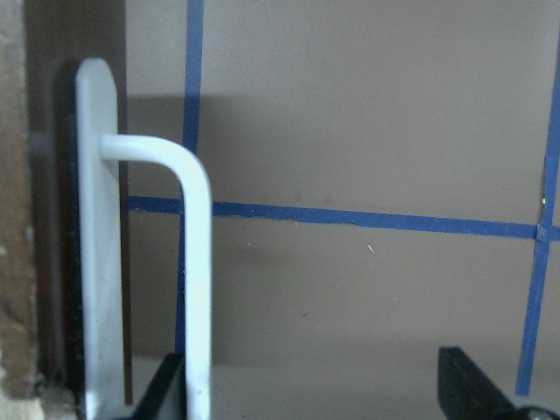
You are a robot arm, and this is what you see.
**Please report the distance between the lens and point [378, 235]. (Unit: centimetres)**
26.9 centimetres

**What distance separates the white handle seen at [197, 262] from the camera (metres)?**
0.127 metres

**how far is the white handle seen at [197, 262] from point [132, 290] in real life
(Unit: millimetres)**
165 millimetres

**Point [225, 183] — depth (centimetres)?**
26.4 centimetres

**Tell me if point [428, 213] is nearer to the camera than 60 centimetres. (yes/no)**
yes

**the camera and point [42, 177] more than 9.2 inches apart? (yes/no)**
no

